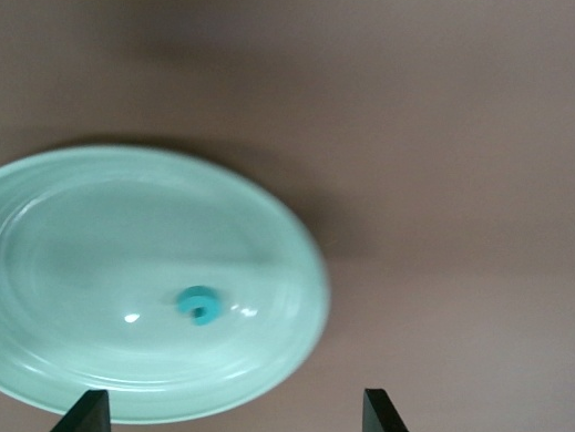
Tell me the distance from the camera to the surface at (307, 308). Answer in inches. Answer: 9.3 inches
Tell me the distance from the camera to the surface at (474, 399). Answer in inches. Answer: 14.1 inches
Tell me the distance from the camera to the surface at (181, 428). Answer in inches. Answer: 12.8 inches
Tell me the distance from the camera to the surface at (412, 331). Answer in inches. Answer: 11.5 inches
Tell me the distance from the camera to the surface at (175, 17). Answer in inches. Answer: 6.4 inches
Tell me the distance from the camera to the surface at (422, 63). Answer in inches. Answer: 7.4 inches
